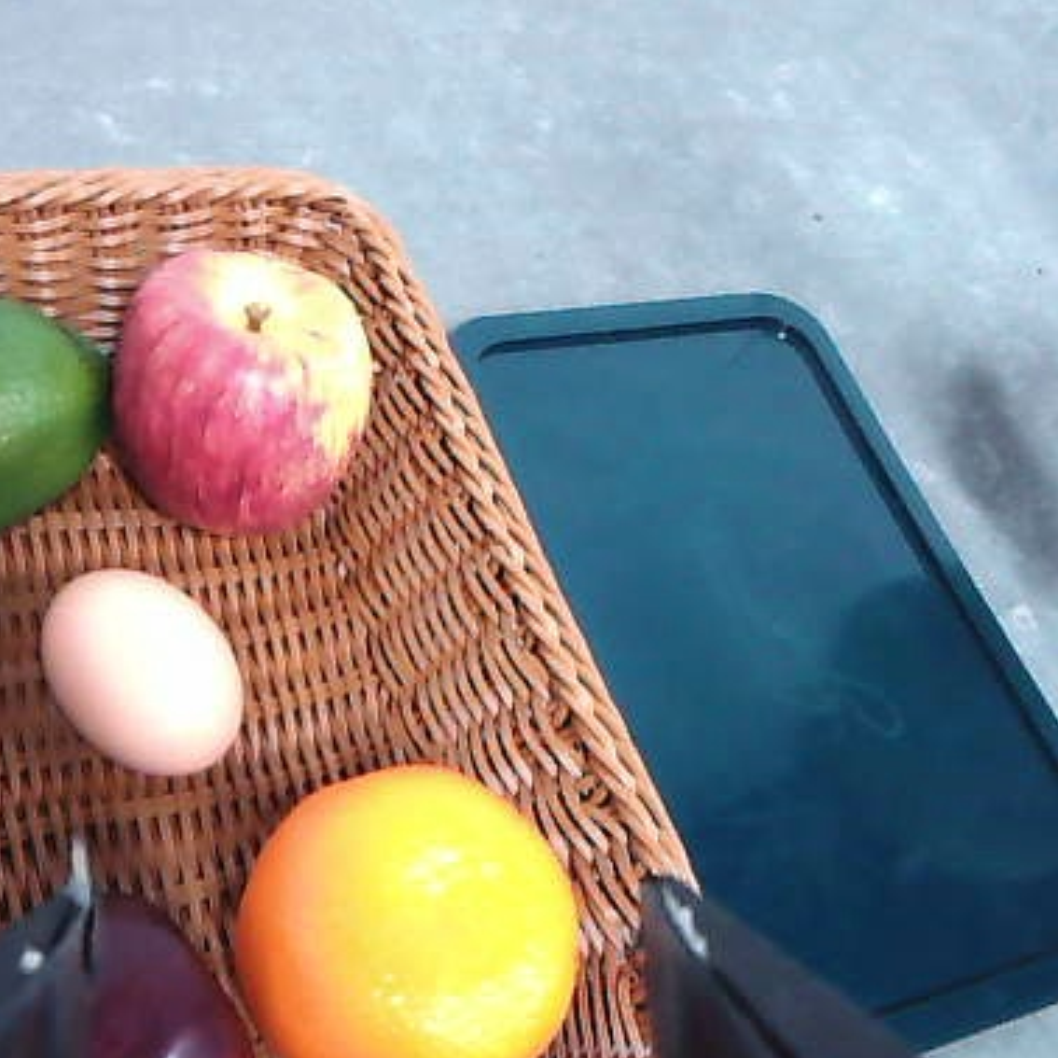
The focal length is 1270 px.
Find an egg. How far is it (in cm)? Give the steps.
Location: (144, 673)
Edge pixels: (61, 590), (223, 752)
Apparent span = √((223 − 61)² + (752 − 590)²) = 229 px
Real span ≈ 5.8 cm
Depth = focal length × real span ÷ apparent span = 1270 × 5.8 ÷ 229 = 32.2 cm
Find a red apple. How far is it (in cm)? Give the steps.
Location: (244, 356)
Edge pixels: (223, 531), (258, 256)
Apparent span = √((258 − 223)² + (531 − 256)²) = 277 px
Real span ≈ 7.6 cm
Depth = focal length × real span ÷ apparent span = 1270 × 7.6 ÷ 277 = 34.8 cm
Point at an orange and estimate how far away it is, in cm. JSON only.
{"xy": [407, 930], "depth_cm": 26.8}
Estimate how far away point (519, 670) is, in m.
0.329
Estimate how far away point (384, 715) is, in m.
0.362
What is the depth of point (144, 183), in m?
0.371
